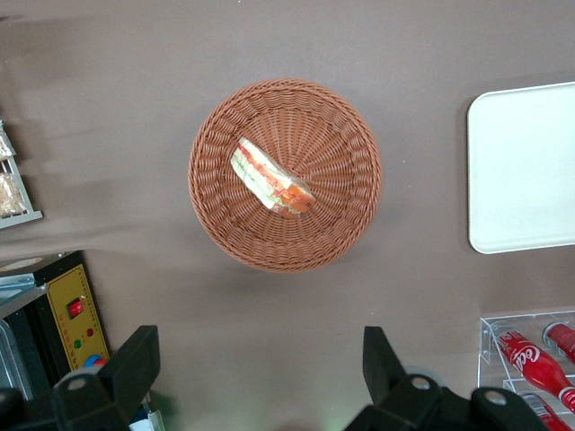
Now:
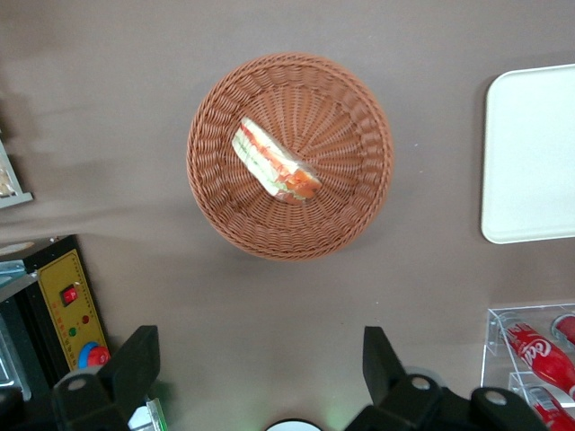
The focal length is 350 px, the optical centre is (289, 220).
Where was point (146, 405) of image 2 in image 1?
[148, 417]
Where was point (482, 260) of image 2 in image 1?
[472, 270]
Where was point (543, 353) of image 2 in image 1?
[532, 358]
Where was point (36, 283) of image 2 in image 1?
[45, 295]
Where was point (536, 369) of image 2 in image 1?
[527, 375]
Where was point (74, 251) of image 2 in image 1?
[80, 266]
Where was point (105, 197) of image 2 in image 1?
[111, 214]
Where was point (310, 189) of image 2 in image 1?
[304, 204]
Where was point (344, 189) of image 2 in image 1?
[337, 204]
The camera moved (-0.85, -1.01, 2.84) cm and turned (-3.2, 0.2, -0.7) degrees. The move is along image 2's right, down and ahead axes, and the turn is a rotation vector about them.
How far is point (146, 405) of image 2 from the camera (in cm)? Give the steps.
Same point in image 1: (148, 417)
Lens distortion: small
Corrected for the turn = (148, 417) rotated by (3.2, -0.2, 0.7) degrees = (148, 391)
Disparity in y = 391 - 405 = -14 px
Pixels from centre = 391 - 220 = 171 px
Depth = (focal length · move down - pixels from centre · move ahead) / disparity = (350 · (-1.01) - 171 · 2.84) / (-14) = (-353.5 - 485.64) / (-14) = -839.14 / (-14) = 59.9 cm
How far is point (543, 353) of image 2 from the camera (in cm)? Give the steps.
Same point in image 1: (532, 358)
Lens distortion: small
Corrected for the turn = (532, 358) rotated by (3.2, -0.2, 0.7) degrees = (524, 338)
Disparity in x = 524 - 543 = -19 px
Pixels from centre = 524 - 289 = 235 px
Depth = (focal length · move right - pixels from centre · move ahead) / disparity = (350 · (-0.85) - 235 · 2.84) / (-19) = (-297.5 - 667.4) / (-19) = -964.9 / (-19) = 50.8 cm
